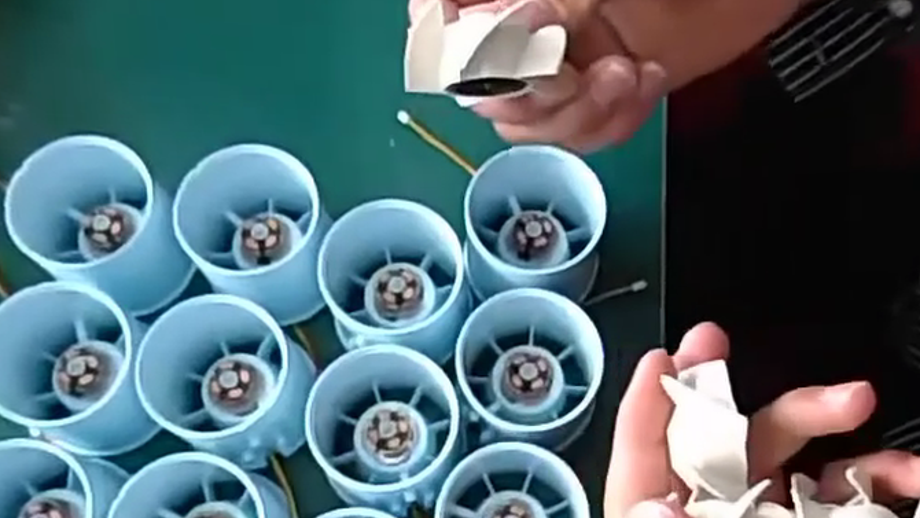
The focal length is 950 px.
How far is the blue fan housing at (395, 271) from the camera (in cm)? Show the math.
Edges: (394, 198), (394, 344)
Physical size ≈ 5.6 cm
Size in the image = 344 - 198 = 146 px
Depth = focal length * physical size / size in the image = 950 * 5.6 / 146 = 36.4 cm
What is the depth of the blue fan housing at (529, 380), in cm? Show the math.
Edges: (537, 288), (537, 445)
Physical size ≈ 5.8 cm
Size in the image = 445 - 288 = 157 px
Depth = focal length * physical size / size in the image = 950 * 5.8 / 157 = 35.1 cm
